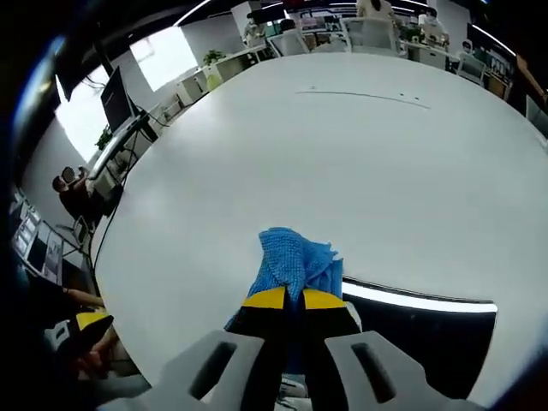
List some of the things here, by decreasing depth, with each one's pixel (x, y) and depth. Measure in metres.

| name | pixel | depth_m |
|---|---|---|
| white desk | [193, 87] | 3.199 |
| white desk | [229, 67] | 2.715 |

